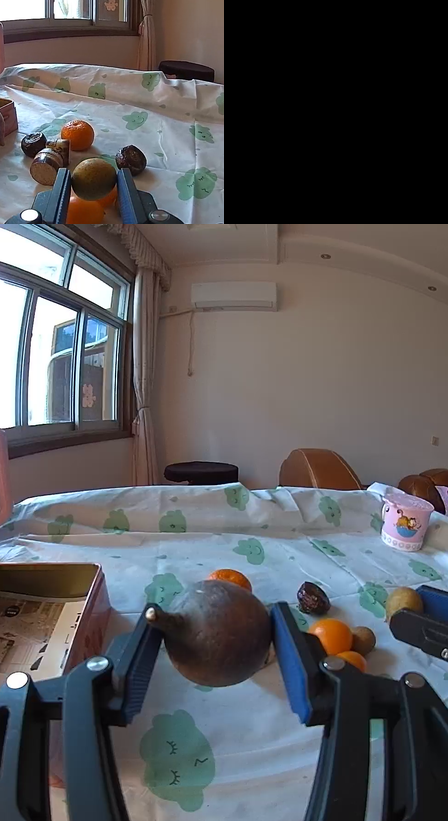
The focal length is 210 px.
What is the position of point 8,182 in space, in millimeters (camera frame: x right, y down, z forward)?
(-117, 80, 214)

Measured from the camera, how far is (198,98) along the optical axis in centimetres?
42.2

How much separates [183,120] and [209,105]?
7.0 cm

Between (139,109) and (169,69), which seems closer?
(139,109)

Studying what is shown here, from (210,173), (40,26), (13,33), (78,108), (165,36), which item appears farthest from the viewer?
(165,36)

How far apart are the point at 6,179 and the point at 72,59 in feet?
5.230

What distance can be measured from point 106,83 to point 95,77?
0.034 meters

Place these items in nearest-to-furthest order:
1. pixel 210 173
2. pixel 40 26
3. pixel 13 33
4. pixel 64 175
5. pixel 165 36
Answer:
1. pixel 64 175
2. pixel 210 173
3. pixel 13 33
4. pixel 40 26
5. pixel 165 36

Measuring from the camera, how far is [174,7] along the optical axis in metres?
2.317

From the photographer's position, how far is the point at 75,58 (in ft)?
5.708

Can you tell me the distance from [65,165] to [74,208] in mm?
96

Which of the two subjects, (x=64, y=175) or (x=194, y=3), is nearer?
(x=64, y=175)

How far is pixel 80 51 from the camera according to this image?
5.792ft

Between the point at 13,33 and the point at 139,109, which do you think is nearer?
the point at 139,109

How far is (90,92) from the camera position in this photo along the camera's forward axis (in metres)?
0.485

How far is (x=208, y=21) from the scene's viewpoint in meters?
2.135

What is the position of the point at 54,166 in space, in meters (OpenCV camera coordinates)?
(-0.061, 0.058, 0.214)

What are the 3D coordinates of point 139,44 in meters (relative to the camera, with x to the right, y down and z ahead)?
(0.335, -0.792, 2.425)

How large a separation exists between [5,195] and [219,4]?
260.7 centimetres

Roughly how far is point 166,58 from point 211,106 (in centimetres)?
233.3

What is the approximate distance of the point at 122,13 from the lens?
2.253 m

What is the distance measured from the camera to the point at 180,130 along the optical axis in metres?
0.352

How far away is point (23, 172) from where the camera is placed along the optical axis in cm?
23.4
